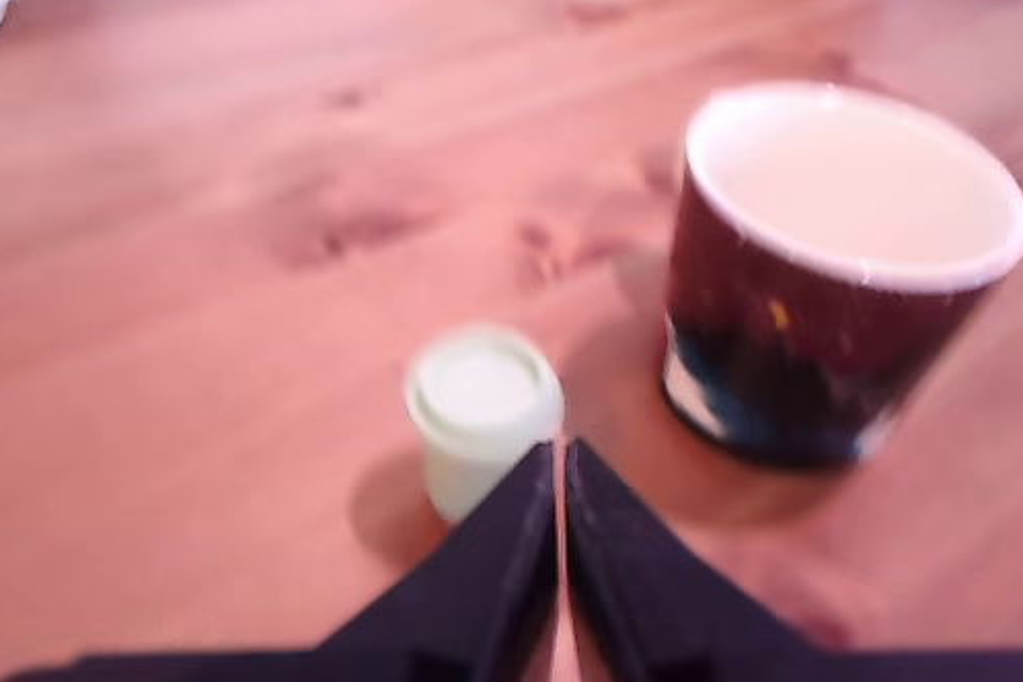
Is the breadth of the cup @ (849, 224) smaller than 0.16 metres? yes
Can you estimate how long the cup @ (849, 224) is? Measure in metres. 0.10
